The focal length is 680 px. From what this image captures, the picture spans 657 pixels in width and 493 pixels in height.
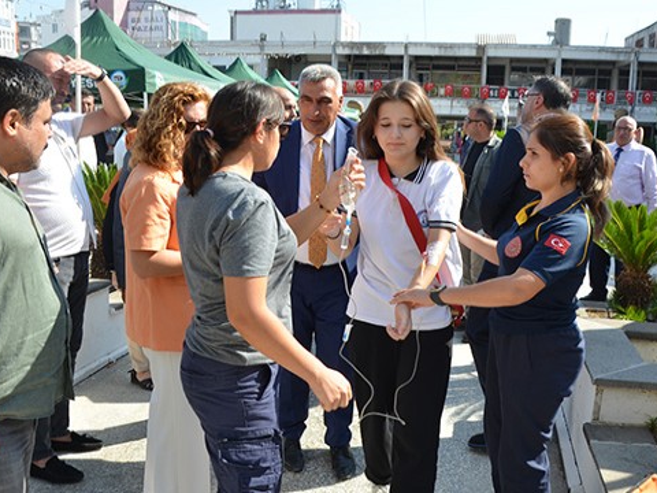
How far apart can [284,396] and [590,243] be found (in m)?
1.85

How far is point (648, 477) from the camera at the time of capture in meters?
2.72

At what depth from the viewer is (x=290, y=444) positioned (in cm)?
360

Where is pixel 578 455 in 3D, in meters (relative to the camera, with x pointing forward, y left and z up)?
(3.50, -1.29, -1.08)

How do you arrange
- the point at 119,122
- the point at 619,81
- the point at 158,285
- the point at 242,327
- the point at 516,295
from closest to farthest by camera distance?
the point at 242,327 < the point at 516,295 < the point at 158,285 < the point at 119,122 < the point at 619,81

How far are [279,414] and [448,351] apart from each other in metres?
1.22

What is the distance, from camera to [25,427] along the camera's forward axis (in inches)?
77.1

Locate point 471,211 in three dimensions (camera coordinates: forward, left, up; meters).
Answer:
(4.92, -1.04, 0.25)

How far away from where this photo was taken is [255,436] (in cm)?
211

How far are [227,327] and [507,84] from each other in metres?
46.1

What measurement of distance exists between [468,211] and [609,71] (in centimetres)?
4488

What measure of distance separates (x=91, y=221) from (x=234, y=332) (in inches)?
79.2

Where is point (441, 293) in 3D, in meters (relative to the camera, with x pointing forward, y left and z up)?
(2.48, -0.41, -0.17)

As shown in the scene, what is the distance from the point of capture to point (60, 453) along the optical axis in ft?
12.0

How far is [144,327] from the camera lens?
279 centimetres

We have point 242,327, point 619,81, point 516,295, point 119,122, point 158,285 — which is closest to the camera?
point 242,327

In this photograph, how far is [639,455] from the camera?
297 cm

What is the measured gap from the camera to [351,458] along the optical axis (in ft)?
11.7

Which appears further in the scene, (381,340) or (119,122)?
(119,122)

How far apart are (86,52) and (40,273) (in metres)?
9.74

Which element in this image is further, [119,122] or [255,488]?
[119,122]

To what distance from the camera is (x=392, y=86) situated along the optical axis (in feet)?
8.99

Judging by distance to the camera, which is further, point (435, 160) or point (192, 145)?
point (435, 160)
